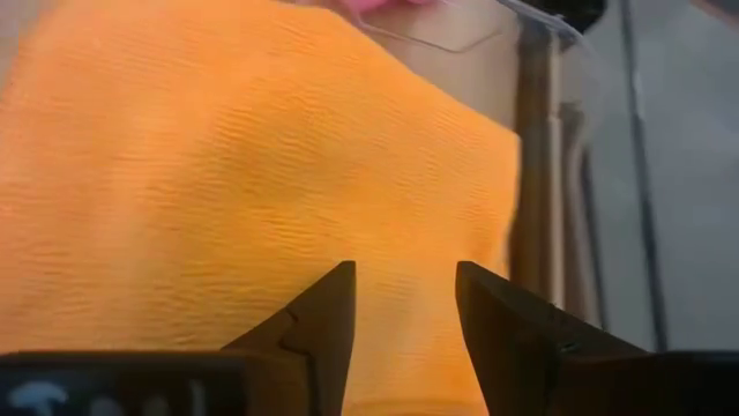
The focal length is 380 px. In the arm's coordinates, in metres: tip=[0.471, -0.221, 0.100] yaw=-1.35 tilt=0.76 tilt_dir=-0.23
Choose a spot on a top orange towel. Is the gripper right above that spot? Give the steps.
Top orange towel: pixel (231, 173)
Where the gripper would land: (378, 282)
Gap right in the image ≈ -0.051 m
Gap up in the image ≈ 0.028 m
Image right, in the arm's axes = (cos(yaw), sin(yaw)) = (cos(-1.35), sin(-1.35)) = (0.219, -0.976)
Image up, in the arm's axes = (-sin(yaw), cos(yaw)) = (0.976, 0.219)
Move = gap right × image right + gap up × image up = -0.051 × (0.219, -0.976) + 0.028 × (0.976, 0.219) = (0.016, 0.056) m
Target = tip + move = (0.471, -0.221) + (0.016, 0.056) = (0.487, -0.165) m
Distance to move = √(0.016² + 0.056²) = 0.058 m
Lined up (within 0.02 m)? 0.058 ≥ 0.02, so no
